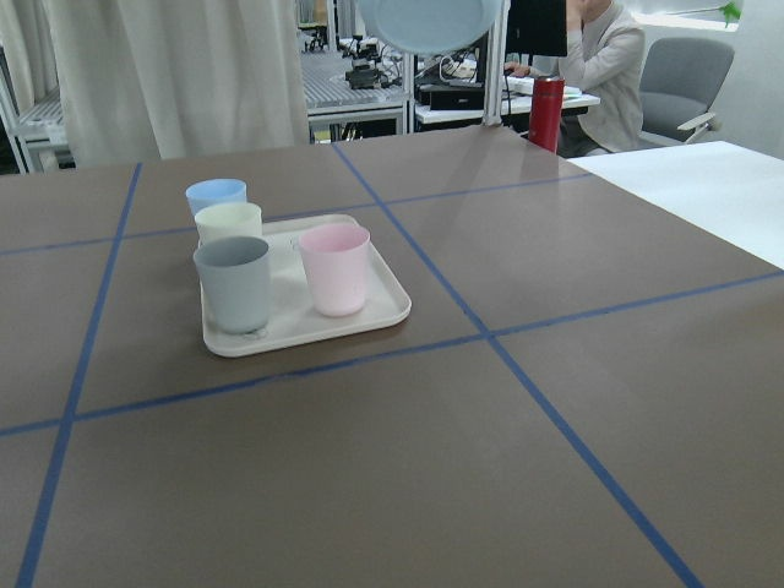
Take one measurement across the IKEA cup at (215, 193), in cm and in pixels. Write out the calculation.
True span ≈ 7.8 cm
Edge pixels: (187, 201), (245, 185)
Span in the image = √((245 - 187)² + (201 - 185)²) = 60 px
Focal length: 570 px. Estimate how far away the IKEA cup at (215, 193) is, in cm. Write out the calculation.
Depth = focal length · true span / span in the image = 570 · 7.8 / 60 = 74.1 cm
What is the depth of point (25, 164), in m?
1.667
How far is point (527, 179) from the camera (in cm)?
100.2
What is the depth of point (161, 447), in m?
0.458
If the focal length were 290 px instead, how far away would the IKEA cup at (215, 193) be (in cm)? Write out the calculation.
Depth = focal length · true span / span in the image = 290 · 7.8 / 60 = 37.7 cm
